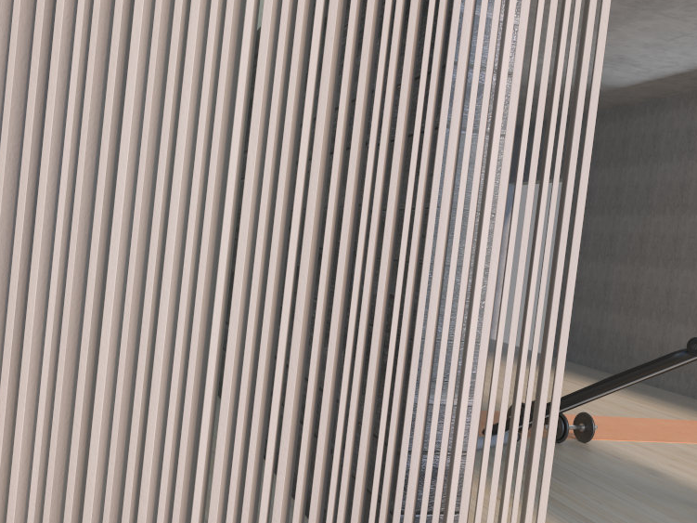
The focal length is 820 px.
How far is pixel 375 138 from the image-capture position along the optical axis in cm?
150

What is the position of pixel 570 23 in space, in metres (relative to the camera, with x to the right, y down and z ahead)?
(1.62, -1.73, 5.99)

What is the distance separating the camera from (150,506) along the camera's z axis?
142 cm

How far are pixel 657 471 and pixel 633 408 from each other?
6.86ft

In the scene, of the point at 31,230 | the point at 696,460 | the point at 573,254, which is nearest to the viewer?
the point at 31,230

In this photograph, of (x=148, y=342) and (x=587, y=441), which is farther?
(x=587, y=441)

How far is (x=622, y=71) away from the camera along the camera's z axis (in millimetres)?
7133

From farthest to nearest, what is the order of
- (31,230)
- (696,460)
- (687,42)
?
(687,42) > (696,460) > (31,230)

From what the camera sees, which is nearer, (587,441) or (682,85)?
(587,441)

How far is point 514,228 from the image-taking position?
1.59 m

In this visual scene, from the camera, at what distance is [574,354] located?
887cm

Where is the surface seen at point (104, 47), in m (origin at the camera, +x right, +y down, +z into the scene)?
(-0.40, -0.35, 1.38)

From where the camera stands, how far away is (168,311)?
1407mm

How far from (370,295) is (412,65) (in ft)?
1.42

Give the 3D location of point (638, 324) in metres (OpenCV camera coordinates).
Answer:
(2.82, 0.61, 7.88)

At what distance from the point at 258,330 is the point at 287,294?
85mm

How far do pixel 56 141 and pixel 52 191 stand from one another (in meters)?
0.08

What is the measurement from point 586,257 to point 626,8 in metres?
3.81

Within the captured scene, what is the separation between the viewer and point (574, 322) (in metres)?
8.92

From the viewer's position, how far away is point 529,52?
6.92 m

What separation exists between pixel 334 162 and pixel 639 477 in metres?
3.11

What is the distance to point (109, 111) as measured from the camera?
4.48 feet

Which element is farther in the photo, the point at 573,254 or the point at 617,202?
the point at 617,202
